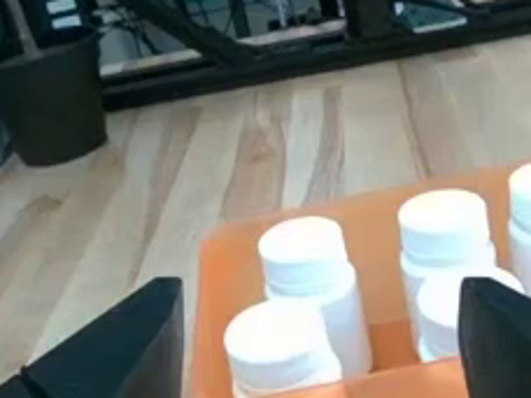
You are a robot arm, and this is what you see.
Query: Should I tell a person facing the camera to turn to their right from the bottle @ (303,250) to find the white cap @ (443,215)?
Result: No
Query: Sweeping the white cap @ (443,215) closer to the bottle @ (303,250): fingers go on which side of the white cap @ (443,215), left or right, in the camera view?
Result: Right
